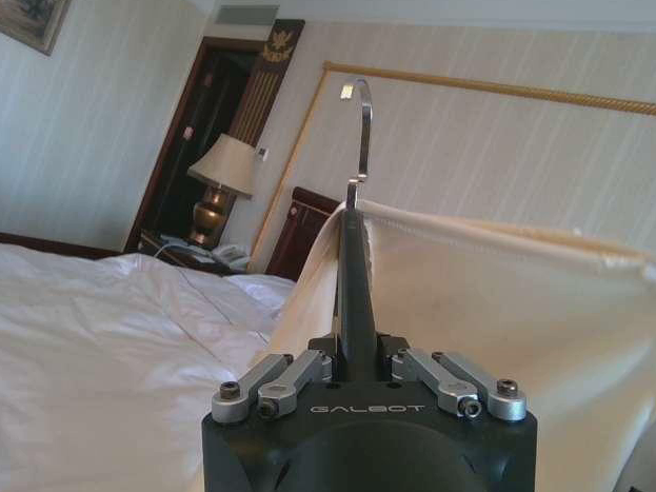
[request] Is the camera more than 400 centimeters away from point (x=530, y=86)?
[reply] no
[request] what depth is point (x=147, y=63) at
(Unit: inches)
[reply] 132.2 inches
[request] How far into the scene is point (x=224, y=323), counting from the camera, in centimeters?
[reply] 134.6 centimeters
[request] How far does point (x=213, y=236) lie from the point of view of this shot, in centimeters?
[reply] 276.3 centimeters
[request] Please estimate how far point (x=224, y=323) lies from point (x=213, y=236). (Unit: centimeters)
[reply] 151.4 centimeters
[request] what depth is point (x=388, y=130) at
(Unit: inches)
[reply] 91.0 inches
